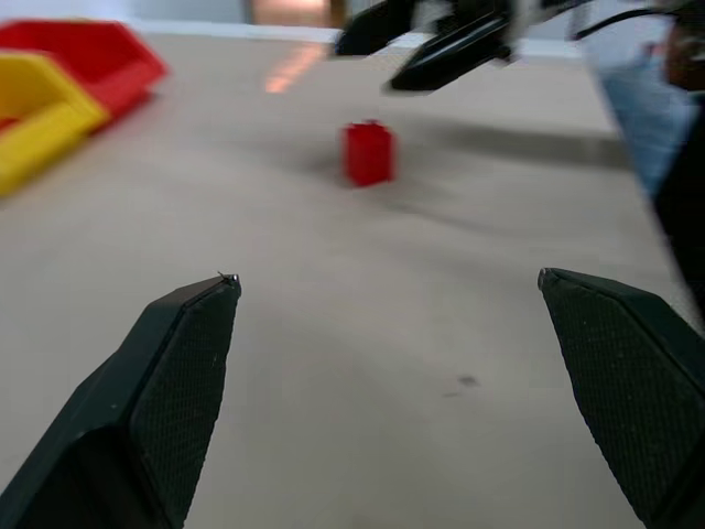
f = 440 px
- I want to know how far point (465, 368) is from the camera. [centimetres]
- 18.4cm.
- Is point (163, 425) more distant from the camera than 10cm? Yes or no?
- No.
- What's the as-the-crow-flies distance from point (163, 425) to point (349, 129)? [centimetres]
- 28.3cm.
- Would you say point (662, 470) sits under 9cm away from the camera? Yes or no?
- Yes.
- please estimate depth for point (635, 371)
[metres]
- 0.069m.
